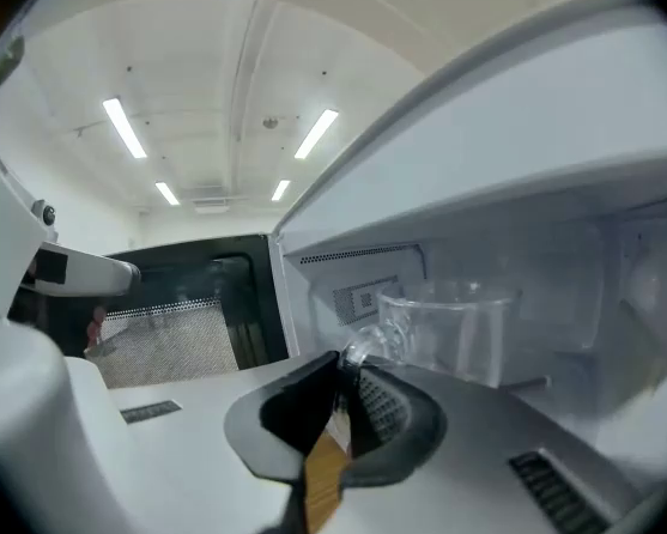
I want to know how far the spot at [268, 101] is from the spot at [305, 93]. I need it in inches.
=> 27 in
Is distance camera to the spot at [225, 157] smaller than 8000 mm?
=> yes
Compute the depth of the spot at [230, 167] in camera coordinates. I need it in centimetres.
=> 393 cm
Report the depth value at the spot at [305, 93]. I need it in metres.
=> 2.51 m
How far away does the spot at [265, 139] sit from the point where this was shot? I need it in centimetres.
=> 360 cm
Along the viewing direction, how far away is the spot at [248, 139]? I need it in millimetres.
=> 3440 mm
